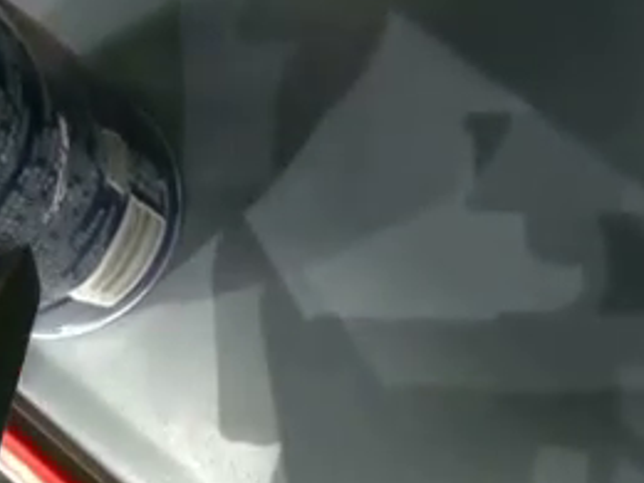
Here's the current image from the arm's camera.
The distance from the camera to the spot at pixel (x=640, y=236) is 199 mm.
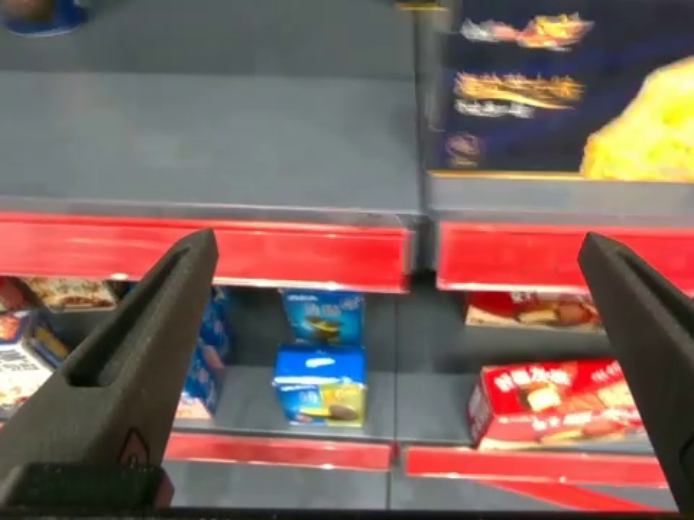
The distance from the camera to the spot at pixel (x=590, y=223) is 234 mm.
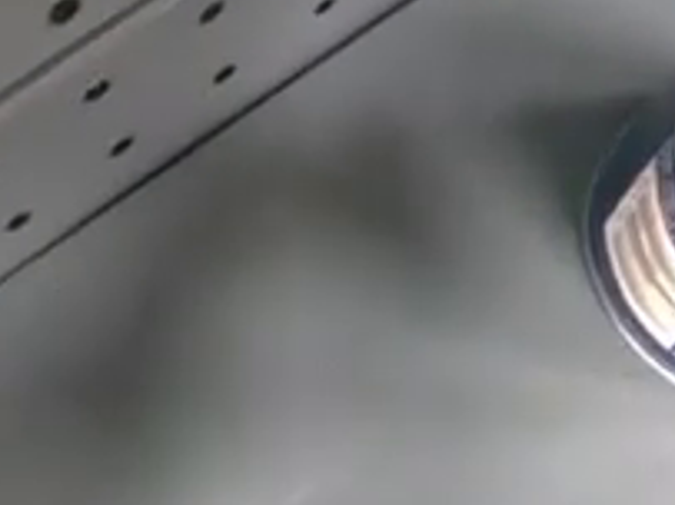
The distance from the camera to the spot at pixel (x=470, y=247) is 232 mm.
